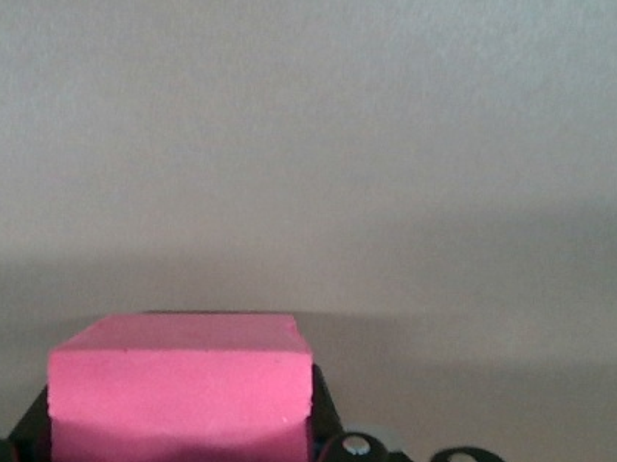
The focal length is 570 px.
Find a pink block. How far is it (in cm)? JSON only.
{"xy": [182, 409], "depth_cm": 12.5}
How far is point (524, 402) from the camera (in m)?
0.190
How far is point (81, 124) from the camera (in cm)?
19.6
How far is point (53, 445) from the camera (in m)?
0.128
